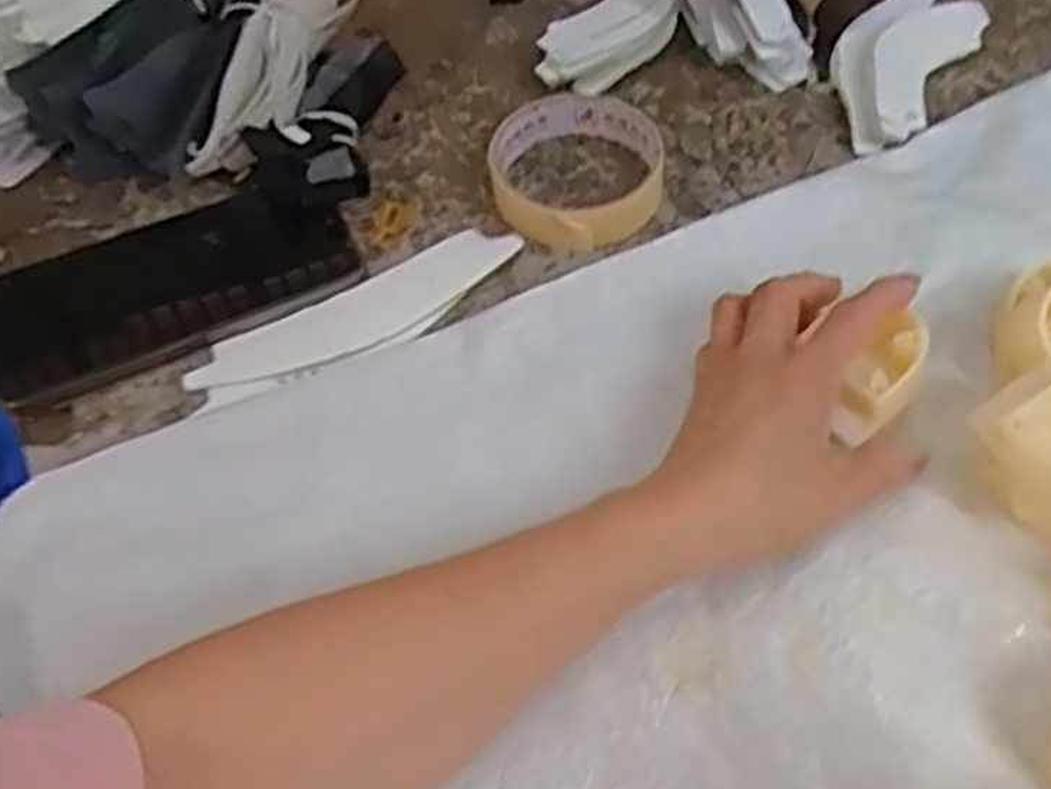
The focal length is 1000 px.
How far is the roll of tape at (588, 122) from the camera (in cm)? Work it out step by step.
Opposite edges: (487, 166), (664, 166)
Real span: about 8.8 cm
Span in pixels = 664 - 487 = 177 px
Distance = focal length * real span / span in pixels = 1000 * 8.8 / 177 = 49.7 cm
